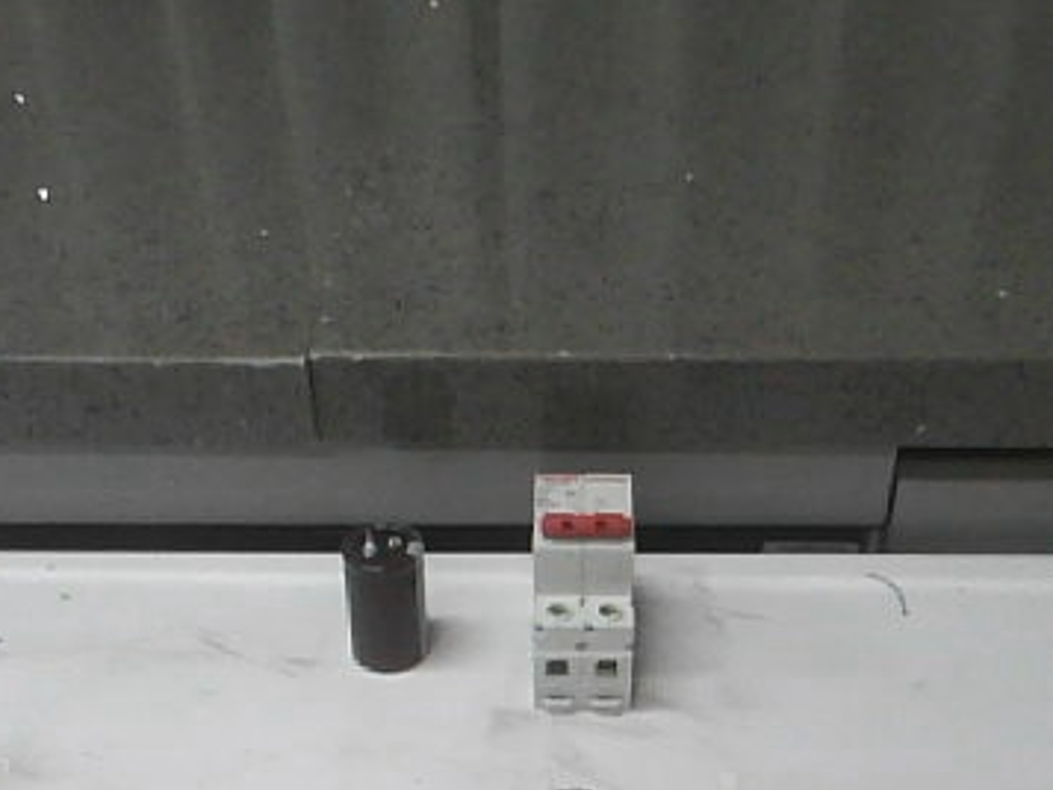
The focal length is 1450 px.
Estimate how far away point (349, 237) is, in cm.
62.1
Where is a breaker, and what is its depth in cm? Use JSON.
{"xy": [582, 511], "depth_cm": 50.3}
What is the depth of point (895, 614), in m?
0.560
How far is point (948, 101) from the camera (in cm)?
71.5
